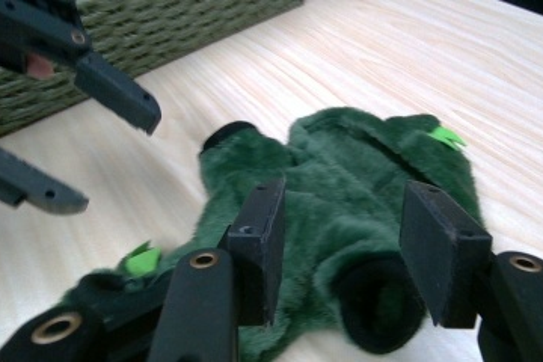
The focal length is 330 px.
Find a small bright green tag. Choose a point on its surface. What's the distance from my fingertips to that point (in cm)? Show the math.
Where the fingertips would meet: pixel (337, 200), depth ≈ 11.2 cm
Small bright green tag: pixel (142, 260), depth ≈ 18.6 cm
Ahead = object depth - fingertip depth = 18.6 - 11.2 = 7.4 cm
Right of the fingertips ≈ -10.5 cm
Down from the fingertips ≈ 3.9 cm
Total distance = √(ahead² + right² + down²) = √(7.4² + (-10.5)² + 3.9²) = 13.4 cm
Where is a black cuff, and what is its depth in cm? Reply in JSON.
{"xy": [374, 290], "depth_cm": 14.2}
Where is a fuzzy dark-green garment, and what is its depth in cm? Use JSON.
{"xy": [350, 157], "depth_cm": 22.5}
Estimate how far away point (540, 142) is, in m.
0.240
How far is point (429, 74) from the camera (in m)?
0.291
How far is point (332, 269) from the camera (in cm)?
14.4
